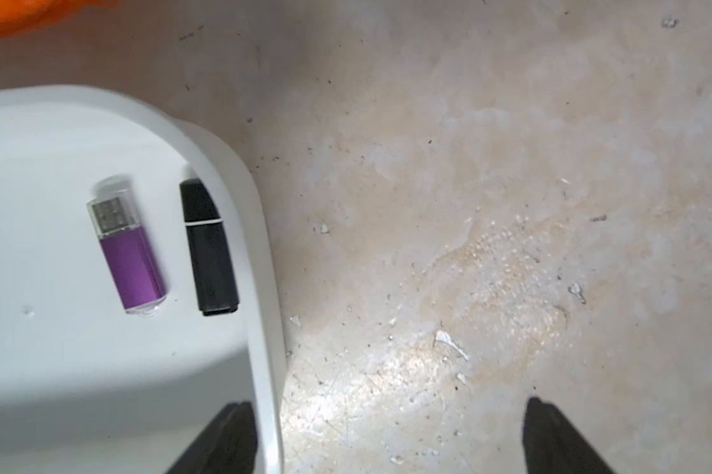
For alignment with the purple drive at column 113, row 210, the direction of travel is left.
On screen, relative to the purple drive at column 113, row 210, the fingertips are lower.
